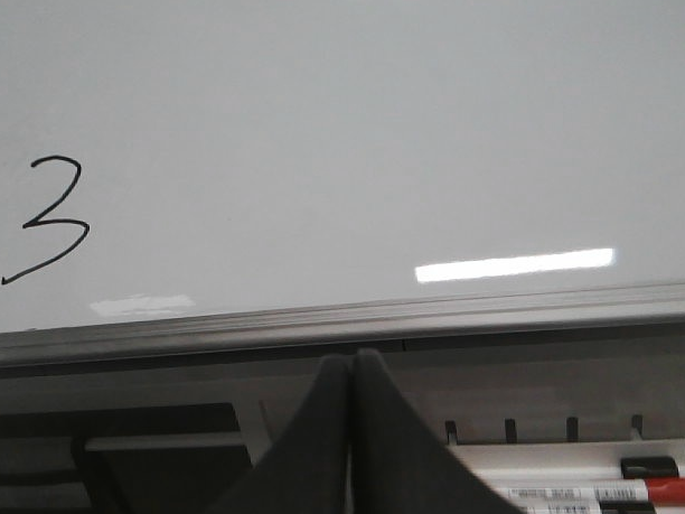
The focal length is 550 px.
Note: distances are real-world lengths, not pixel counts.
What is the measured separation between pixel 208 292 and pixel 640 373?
258mm

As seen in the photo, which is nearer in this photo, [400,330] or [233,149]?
[400,330]

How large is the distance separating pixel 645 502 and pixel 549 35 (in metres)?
0.283

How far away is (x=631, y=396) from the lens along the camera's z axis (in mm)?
342

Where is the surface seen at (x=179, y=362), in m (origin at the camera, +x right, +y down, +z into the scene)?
(-0.100, 0.064, 0.340)

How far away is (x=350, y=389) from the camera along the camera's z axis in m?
0.098

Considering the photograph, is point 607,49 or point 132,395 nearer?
point 607,49

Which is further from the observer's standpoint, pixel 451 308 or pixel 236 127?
pixel 236 127

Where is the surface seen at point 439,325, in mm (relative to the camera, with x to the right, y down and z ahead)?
(52, 37, 296)

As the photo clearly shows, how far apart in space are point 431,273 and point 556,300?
6.6 centimetres

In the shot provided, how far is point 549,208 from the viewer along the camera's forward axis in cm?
29.2

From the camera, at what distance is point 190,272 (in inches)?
13.24

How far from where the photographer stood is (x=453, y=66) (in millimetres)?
312

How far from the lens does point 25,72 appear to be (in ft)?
1.240

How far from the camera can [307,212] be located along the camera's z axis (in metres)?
0.323

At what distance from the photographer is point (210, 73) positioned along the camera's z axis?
0.346 metres

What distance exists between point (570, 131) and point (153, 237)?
0.251m

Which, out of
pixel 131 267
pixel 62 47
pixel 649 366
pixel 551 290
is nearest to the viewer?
pixel 551 290

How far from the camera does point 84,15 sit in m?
0.371

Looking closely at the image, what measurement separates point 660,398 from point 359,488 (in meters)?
0.319

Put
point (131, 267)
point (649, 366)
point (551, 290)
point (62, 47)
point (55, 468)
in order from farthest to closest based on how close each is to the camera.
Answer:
point (55, 468) > point (62, 47) > point (131, 267) > point (649, 366) > point (551, 290)

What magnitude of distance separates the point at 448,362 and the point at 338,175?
0.418 feet

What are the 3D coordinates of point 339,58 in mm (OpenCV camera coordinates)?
(-2, -119, 328)
